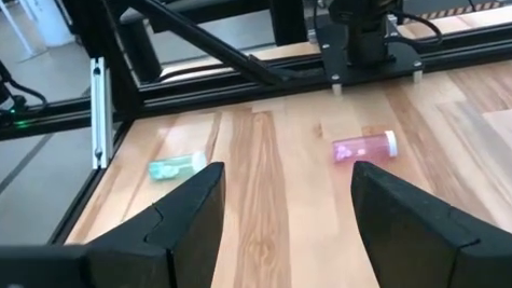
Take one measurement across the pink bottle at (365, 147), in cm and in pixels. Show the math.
Real size ≈ 6.3 cm
Endpoints: (333, 150), (397, 145)
Size in the image = √((397 - 333)² + (150 - 145)²) = 64 px
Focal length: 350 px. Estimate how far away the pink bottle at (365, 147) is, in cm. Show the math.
Depth = focal length × real size / size in the image = 350 × 6.3 / 64 = 34.5 cm
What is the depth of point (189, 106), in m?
0.528
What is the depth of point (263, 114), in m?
0.478
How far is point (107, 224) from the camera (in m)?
0.363
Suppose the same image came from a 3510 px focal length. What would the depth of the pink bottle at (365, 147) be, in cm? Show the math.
Depth = focal length × real size / size in the image = 3510 × 6.3 / 64 = 345.5 cm
